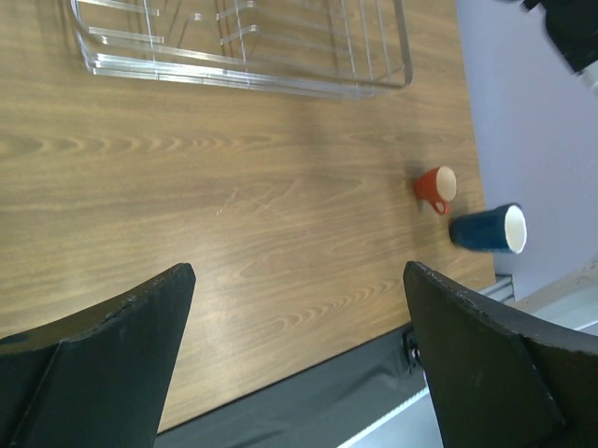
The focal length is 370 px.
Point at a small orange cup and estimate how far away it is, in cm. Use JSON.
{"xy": [434, 187], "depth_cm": 61.7}
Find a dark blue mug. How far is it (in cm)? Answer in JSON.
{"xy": [492, 231], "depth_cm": 63.7}
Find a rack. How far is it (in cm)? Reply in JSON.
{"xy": [334, 49], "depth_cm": 57.0}
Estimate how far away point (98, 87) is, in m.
0.364
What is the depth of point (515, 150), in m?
0.804
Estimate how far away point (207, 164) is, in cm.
42.7
